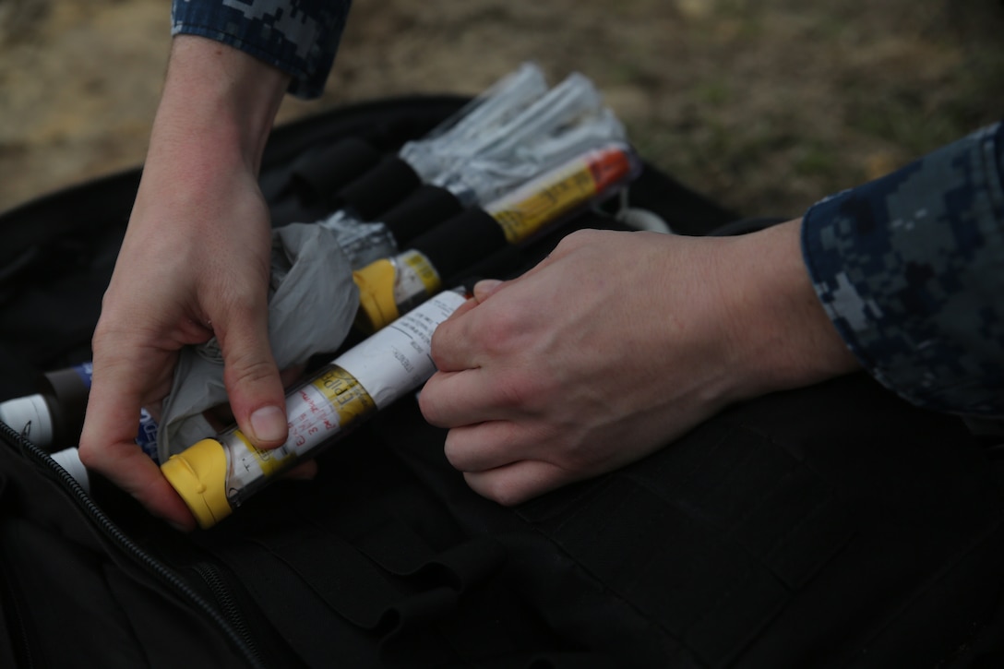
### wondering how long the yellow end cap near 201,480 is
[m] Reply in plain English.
Somewhere around 0.031 m.

